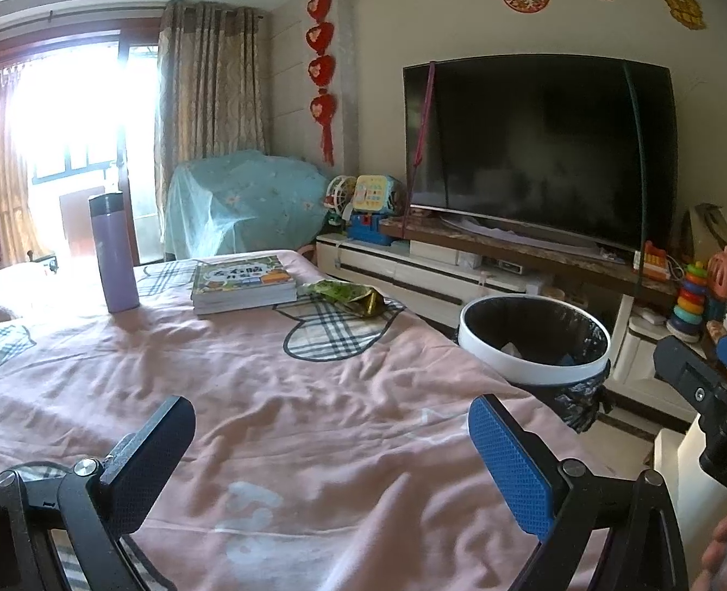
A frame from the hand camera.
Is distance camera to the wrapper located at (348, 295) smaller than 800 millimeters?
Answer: Yes
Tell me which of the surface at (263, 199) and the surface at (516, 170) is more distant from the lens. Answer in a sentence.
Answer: Of the surface at (263, 199) and the surface at (516, 170), the one farther from the camera is the surface at (263, 199).
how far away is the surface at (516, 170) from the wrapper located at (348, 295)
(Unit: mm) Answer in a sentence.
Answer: Measured point to point, the wrapper located at (348, 295) and the surface at (516, 170) are 1110 millimeters apart.
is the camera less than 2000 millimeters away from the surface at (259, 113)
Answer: No
